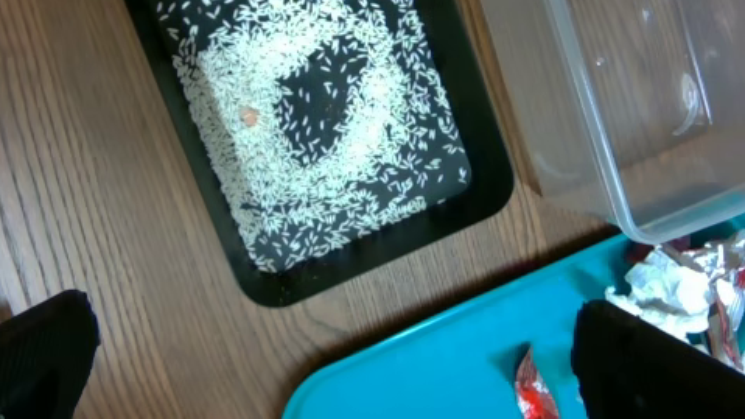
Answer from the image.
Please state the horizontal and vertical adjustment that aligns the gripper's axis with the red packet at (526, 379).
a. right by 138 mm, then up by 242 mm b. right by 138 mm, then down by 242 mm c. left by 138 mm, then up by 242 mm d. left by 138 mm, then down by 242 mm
b
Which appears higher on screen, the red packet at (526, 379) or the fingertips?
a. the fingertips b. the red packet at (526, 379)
a
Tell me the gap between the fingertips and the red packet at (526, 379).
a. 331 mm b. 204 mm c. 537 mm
a
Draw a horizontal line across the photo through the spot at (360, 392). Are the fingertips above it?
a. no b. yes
b
